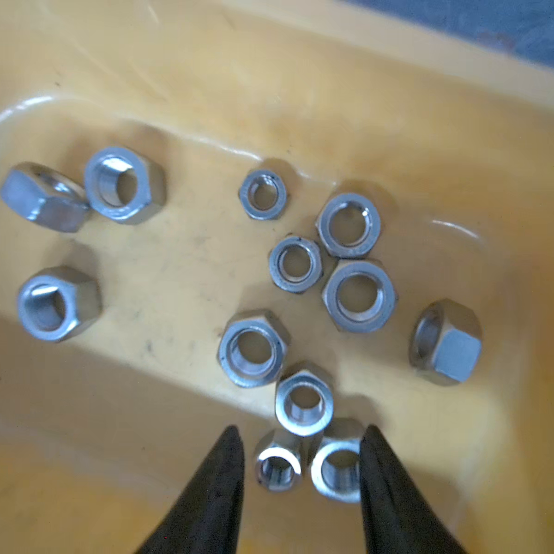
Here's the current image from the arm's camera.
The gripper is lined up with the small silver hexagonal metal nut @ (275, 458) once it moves 0.9 centimetres to the left and 2.6 centimetres down.
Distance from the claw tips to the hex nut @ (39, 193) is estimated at 11.1 centimetres.
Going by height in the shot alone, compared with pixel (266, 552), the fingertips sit higher.
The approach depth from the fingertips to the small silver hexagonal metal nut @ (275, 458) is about 1.4 centimetres.
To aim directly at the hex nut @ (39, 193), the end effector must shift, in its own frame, up.
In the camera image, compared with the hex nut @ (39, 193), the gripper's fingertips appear lower.
